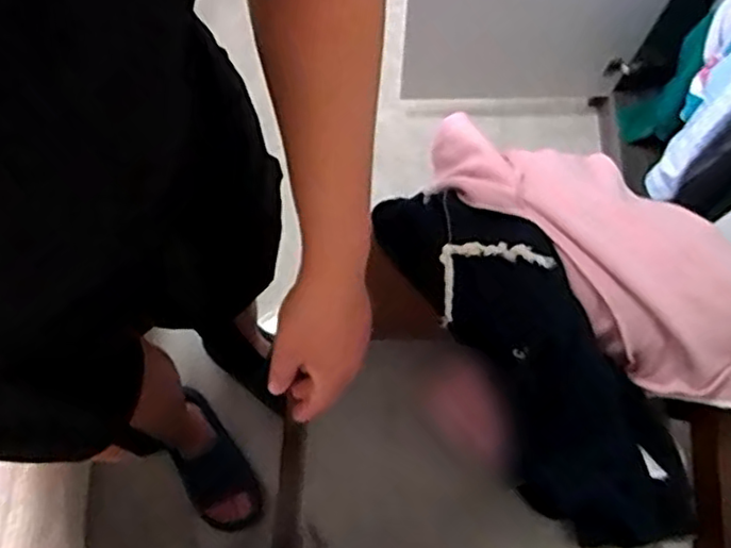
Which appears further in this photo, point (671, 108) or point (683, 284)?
point (671, 108)

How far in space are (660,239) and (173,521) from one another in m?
1.037

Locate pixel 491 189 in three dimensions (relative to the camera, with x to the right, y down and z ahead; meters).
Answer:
(0.109, -0.073, 0.610)

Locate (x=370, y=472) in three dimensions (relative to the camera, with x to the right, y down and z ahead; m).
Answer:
(0.006, 0.226, 0.787)

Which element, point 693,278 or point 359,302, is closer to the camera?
point 359,302

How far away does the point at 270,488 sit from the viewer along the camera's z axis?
1198mm

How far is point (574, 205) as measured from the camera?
0.607 metres

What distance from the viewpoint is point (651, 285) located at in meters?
0.606

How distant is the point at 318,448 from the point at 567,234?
0.378 m

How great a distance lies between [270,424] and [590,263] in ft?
2.605

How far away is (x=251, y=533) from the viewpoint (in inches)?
50.95

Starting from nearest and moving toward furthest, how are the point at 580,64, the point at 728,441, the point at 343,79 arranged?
the point at 343,79, the point at 728,441, the point at 580,64

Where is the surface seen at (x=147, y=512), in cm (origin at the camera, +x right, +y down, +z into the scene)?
(-40.8, 44.6, 128.5)

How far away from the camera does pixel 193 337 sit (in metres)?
1.301

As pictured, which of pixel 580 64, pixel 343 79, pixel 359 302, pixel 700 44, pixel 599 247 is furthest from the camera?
pixel 580 64

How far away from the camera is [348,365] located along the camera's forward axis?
55.3 cm

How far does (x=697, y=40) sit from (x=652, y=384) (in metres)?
0.580

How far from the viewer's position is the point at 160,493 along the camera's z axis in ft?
4.312

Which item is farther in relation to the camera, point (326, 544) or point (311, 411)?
point (326, 544)

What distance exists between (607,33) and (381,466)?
80.2 centimetres

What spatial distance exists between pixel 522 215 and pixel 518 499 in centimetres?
34.4

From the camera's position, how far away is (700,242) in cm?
62.2

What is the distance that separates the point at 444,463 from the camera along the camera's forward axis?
78.0 cm
